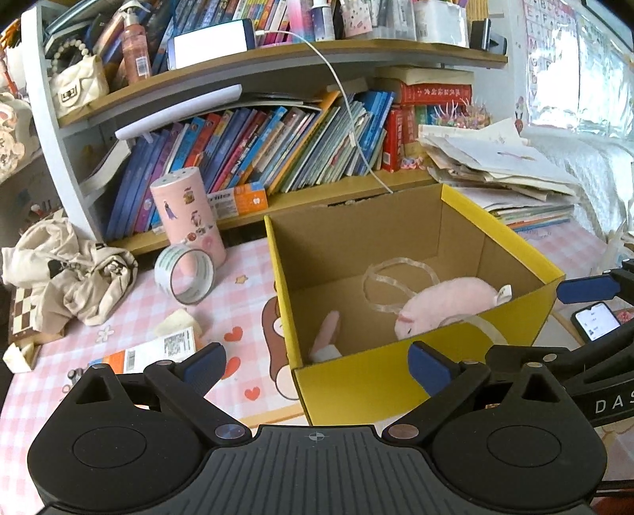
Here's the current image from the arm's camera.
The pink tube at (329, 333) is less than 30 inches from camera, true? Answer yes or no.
yes
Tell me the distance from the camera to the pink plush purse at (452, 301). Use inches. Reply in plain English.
The pink plush purse at (452, 301) appears at a camera distance of 9.6 inches.
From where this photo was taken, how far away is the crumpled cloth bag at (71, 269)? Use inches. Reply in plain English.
From the viewpoint of this photo, the crumpled cloth bag at (71, 269) is 15.0 inches away.
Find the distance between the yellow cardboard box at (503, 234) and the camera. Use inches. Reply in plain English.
Relative to the camera, the yellow cardboard box at (503, 234) sits at a depth of 10.3 inches.
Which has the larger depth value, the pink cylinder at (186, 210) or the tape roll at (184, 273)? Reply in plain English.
From the camera's viewpoint, the farther of the pink cylinder at (186, 210) and the tape roll at (184, 273) is the tape roll.
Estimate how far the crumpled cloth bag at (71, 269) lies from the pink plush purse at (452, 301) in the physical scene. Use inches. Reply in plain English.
The straight-line distance between the pink plush purse at (452, 301) and the crumpled cloth bag at (71, 269) is 22.2 inches.
